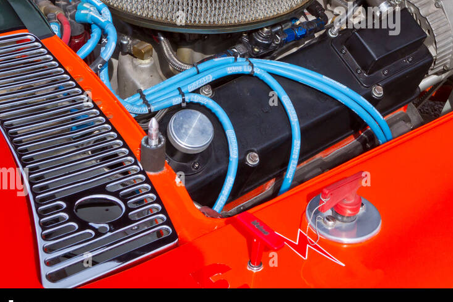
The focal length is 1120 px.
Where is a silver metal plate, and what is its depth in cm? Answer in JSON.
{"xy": [345, 228], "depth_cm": 124.9}
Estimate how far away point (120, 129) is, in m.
1.278
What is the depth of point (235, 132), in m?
1.430
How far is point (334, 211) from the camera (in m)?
1.256
